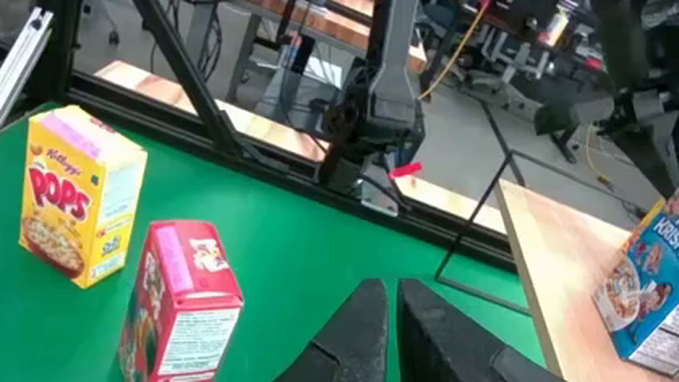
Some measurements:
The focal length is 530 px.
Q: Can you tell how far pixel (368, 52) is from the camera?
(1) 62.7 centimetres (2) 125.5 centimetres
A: 1
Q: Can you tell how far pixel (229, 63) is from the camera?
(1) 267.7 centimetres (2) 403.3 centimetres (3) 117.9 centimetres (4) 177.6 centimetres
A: 1
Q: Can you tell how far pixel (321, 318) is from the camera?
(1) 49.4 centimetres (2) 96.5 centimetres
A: 1
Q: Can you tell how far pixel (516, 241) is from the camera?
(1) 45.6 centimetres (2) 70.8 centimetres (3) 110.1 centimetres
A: 1
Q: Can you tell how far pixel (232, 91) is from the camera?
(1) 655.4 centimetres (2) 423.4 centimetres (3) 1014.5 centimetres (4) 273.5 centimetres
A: 4
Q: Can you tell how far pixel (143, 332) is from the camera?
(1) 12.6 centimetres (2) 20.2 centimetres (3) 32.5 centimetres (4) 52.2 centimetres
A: 3
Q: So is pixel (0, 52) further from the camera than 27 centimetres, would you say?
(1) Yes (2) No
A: 1
